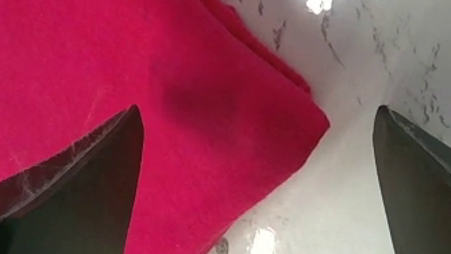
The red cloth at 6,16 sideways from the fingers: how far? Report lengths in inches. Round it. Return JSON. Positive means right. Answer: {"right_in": -4}
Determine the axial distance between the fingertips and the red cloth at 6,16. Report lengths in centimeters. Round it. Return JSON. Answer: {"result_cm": 5}
